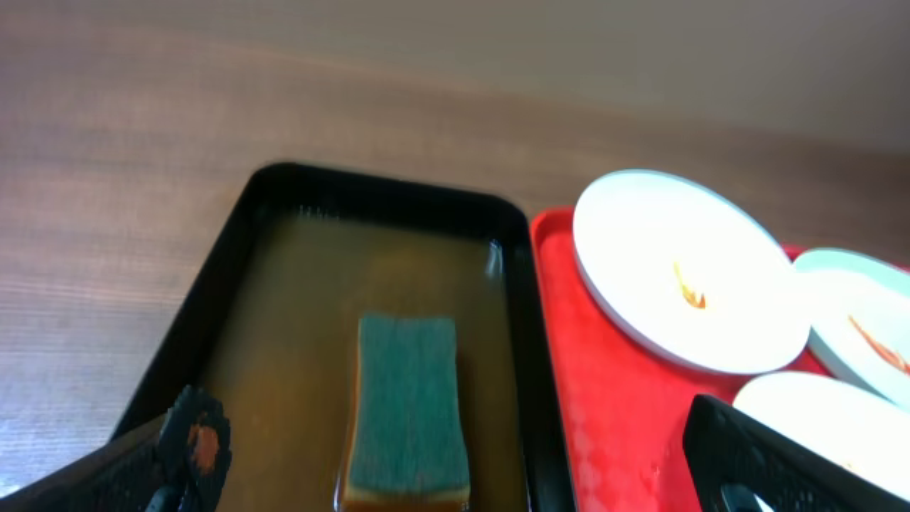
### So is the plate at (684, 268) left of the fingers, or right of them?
right

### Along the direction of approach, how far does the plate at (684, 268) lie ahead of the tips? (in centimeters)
25.2 cm

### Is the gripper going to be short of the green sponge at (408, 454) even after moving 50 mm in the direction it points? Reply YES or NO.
YES

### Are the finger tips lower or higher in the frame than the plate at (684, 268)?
lower

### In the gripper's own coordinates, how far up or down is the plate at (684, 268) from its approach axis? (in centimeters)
down: 9.6 cm

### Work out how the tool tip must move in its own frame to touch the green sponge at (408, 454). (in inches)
left: 0.8 in, down: 3.6 in, forward: 2.8 in

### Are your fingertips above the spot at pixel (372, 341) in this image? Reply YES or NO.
NO

